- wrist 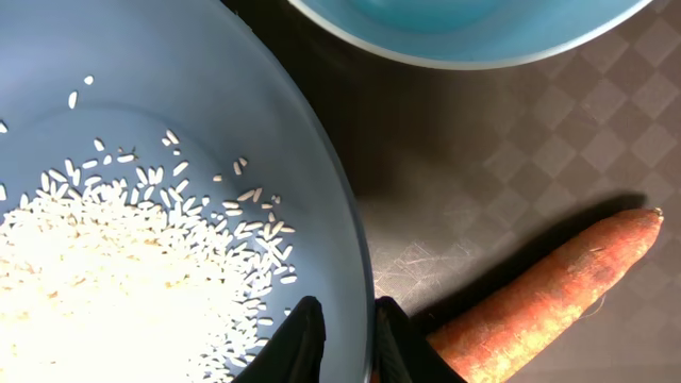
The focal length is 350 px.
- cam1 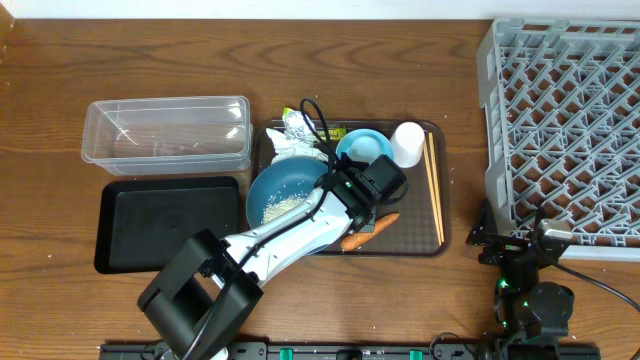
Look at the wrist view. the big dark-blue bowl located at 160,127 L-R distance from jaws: left by 66 mm
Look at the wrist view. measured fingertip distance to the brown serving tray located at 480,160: 74 mm
